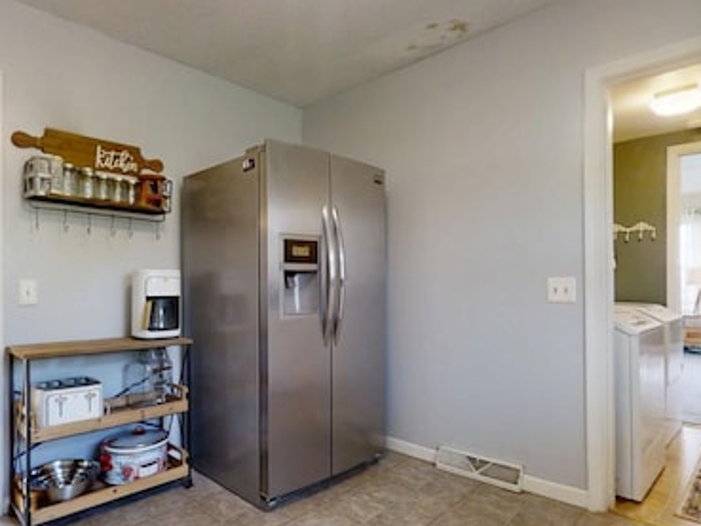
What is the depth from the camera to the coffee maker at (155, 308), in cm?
245.5
